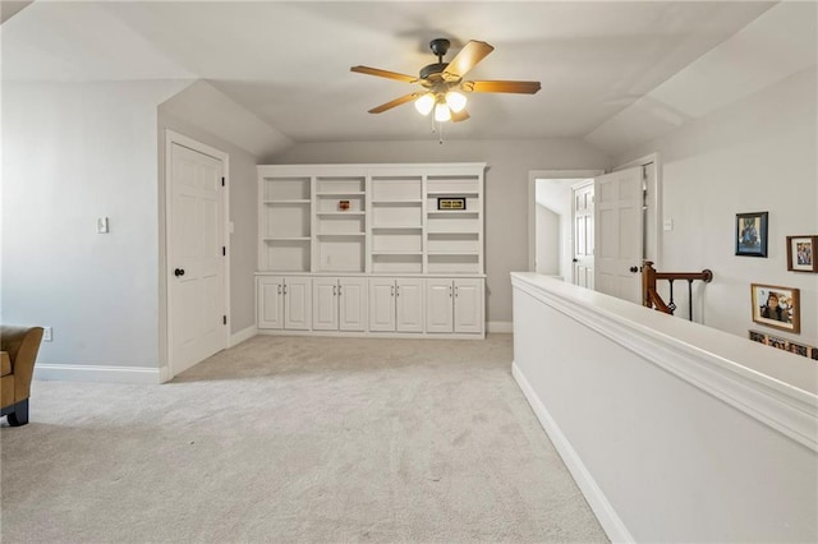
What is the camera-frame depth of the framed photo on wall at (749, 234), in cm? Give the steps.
Edge pixels: (751, 212), (751, 257)
True size across the line of sight ≈ 32.5 cm
Apparent size = 257 − 212 = 45 px
Focal length ≈ 430 px
Distance from the camera = focal length × true size / apparent size = 430 × 32.5 / 45 = 310.6 cm
